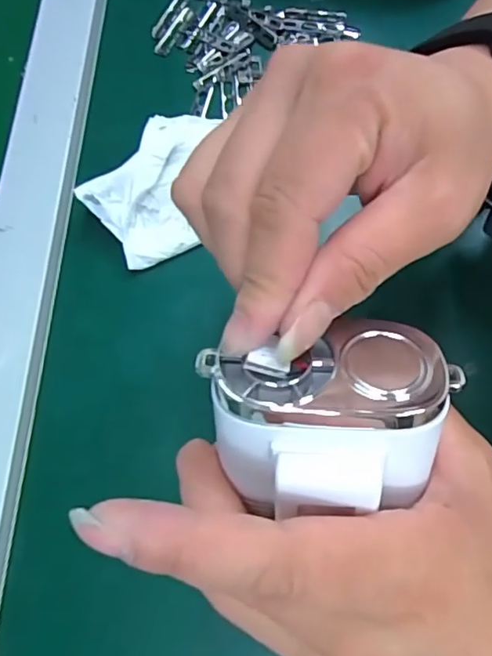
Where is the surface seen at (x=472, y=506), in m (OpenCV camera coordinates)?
(0.068, 0.052, 0.160)

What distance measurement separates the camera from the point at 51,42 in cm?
35.5

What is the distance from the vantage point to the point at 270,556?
0.13 metres

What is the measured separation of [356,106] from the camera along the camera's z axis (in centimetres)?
12.7

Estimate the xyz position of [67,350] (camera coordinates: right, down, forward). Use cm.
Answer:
(-9.4, 0.9, 30.4)

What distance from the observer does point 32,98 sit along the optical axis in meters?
0.35

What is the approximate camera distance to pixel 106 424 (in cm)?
29.4

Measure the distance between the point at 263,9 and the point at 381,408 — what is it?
12.35 inches

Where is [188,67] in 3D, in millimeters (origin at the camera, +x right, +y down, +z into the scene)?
(-39, -175, 339)

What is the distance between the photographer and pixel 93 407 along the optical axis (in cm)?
29.6

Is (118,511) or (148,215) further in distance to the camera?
(148,215)

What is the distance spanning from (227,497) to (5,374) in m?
0.18

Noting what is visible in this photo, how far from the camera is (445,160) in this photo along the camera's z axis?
0.455 feet

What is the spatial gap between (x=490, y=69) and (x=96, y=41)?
28.5 centimetres

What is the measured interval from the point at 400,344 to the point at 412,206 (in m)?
0.04

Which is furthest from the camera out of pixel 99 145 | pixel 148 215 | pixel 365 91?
pixel 99 145

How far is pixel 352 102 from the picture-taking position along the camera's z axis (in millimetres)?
127

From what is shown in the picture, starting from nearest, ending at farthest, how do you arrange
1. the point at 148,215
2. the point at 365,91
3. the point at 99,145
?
the point at 365,91 < the point at 148,215 < the point at 99,145

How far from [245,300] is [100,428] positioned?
17.3 centimetres

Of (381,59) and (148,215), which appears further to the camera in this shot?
(148,215)

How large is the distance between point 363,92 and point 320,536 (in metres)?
0.11

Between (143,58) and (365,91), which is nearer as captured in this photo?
(365,91)

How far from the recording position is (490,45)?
170 millimetres
